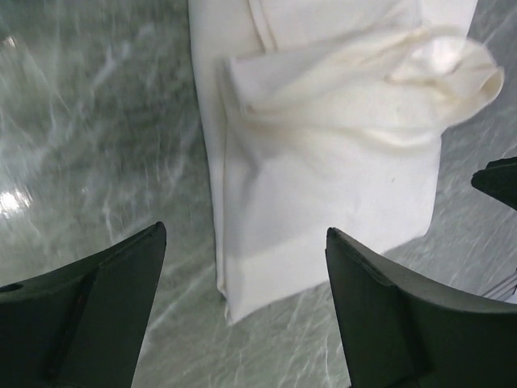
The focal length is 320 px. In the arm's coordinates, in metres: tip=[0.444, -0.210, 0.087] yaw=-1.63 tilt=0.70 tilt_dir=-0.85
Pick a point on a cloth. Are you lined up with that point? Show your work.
Cloth: pixel (325, 116)
Where the gripper would land if it went straight down: (192, 184)
Error right in the picture ≈ 0.083 m
Error up in the picture ≈ 0.041 m
Picture right, in the arm's axes = (cos(yaw), sin(yaw)) = (cos(-1.63), sin(-1.63)) = (-0.059, -0.998)
Picture up, in the arm's axes = (-sin(yaw), cos(yaw)) = (0.998, -0.059)
Move = error right · picture right + error up · picture up = 0.083 · (-0.059, -0.998) + 0.041 · (0.998, -0.059) = (0.036, -0.085) m
New position = tip + move = (0.444, -0.210) + (0.036, -0.085) = (0.480, -0.295) m
Distance to move = √(0.036² + (-0.085)²) = 0.092 m
Lined up (within 0.02 m)? 0.092 ≥ 0.02, so no
